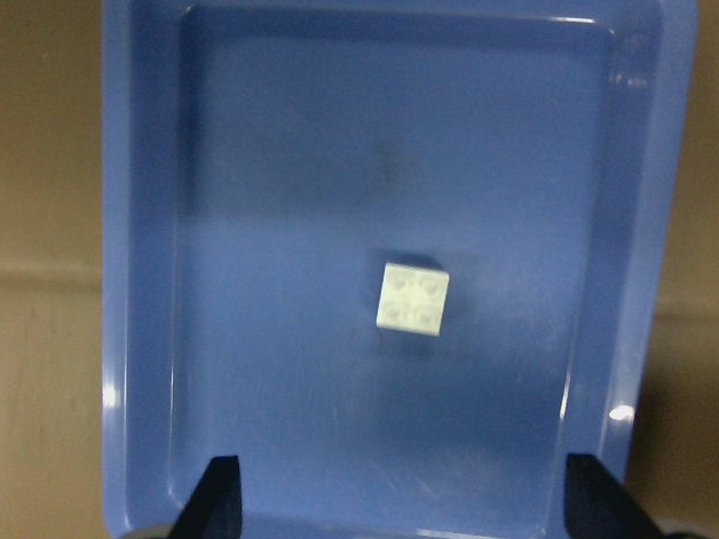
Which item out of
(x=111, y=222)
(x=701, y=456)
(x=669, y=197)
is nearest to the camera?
(x=669, y=197)

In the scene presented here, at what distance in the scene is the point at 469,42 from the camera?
0.877 ft

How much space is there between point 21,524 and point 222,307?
19.2 cm

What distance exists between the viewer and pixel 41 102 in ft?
0.956

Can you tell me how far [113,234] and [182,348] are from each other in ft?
0.246

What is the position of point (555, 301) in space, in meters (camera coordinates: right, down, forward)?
(0.104, 0.017, 0.281)

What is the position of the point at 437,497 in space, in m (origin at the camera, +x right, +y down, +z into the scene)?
(0.044, 0.129, 0.300)

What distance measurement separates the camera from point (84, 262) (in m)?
0.301

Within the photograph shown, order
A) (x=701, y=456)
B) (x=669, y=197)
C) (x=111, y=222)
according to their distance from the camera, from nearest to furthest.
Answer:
(x=669, y=197) < (x=111, y=222) < (x=701, y=456)

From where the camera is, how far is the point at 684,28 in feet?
0.761

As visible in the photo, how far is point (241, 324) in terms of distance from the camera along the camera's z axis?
29.6 cm

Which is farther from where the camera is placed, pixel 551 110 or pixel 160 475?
pixel 160 475

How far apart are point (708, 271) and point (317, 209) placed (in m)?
0.207

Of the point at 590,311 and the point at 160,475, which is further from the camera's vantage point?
the point at 160,475

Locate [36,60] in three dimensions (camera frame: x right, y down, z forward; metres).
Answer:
(-0.175, -0.114, 0.288)

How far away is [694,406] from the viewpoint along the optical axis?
0.929 feet

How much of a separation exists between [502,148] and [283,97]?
117 millimetres

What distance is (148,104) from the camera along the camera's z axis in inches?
10.65

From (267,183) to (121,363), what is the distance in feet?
0.391

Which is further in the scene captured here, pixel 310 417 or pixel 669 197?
pixel 310 417

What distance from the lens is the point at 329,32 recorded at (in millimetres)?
273

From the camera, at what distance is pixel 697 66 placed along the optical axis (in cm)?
26.2
